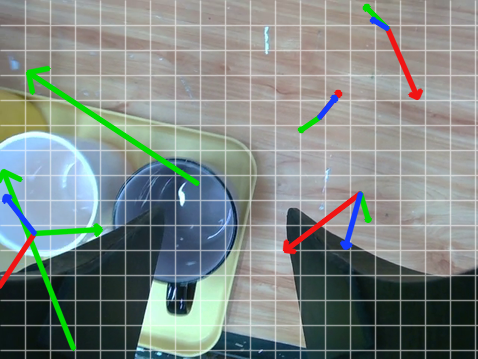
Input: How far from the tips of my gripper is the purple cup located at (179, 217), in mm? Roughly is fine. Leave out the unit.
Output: 145
